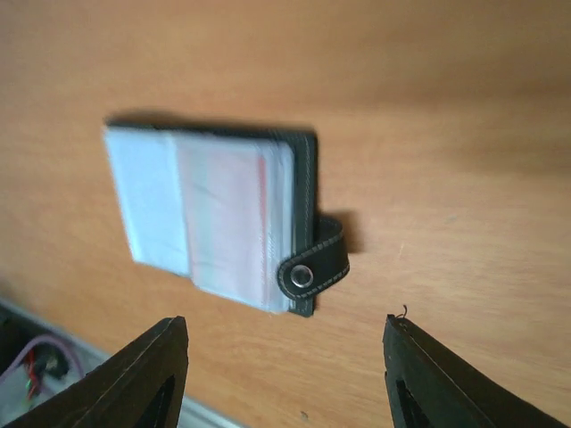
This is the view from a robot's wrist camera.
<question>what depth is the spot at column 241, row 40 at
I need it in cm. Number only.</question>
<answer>16.9</answer>
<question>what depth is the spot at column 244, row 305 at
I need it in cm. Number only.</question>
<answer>23.2</answer>
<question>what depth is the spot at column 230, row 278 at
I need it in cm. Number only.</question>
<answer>21.2</answer>
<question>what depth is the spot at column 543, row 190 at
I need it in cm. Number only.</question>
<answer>12.5</answer>
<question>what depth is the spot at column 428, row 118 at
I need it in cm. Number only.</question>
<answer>13.7</answer>
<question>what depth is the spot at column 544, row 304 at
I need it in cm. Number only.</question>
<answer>13.7</answer>
